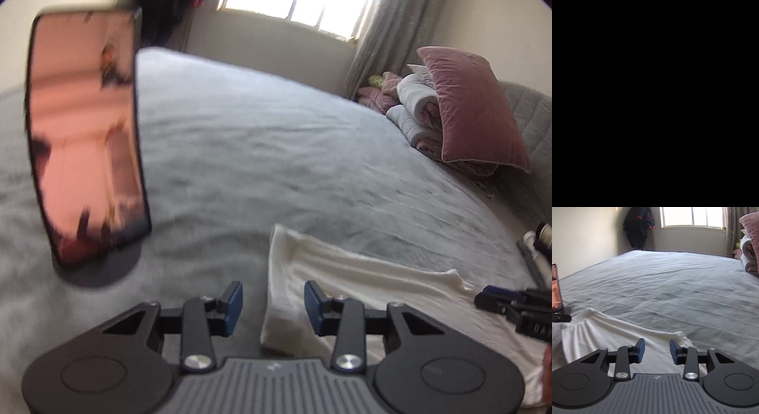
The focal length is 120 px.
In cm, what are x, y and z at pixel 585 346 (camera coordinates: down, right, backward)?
(7.3, -14.3, -20.1)

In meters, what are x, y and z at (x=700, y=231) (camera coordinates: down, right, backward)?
(-1.538, 0.868, -1.801)

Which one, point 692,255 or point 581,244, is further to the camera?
point 581,244

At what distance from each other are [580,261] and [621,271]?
1.298 metres

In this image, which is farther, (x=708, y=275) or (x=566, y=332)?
(x=708, y=275)

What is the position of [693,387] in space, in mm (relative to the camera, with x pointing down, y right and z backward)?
(36, 18, -45)

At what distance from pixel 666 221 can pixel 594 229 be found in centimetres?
150.8

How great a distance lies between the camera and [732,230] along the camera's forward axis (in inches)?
55.37

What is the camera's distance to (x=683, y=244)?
2.082m

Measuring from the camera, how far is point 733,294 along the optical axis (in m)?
0.360

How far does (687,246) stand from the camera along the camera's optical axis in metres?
2.077

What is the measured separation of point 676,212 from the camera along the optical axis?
6.030 ft

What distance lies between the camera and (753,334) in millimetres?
199

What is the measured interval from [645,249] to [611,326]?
2474 millimetres

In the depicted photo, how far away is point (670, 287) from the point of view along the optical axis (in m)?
0.422

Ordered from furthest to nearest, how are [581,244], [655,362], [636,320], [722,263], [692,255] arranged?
[581,244] → [692,255] → [722,263] → [636,320] → [655,362]

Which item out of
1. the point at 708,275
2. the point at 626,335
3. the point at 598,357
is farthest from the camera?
the point at 708,275

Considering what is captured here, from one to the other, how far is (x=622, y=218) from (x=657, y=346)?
2659 millimetres

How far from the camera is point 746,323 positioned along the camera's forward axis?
231mm

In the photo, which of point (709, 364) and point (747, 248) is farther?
point (747, 248)

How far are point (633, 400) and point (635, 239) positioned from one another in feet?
8.099

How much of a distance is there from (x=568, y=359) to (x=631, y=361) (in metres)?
0.171

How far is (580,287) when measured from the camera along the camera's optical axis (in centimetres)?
54.8
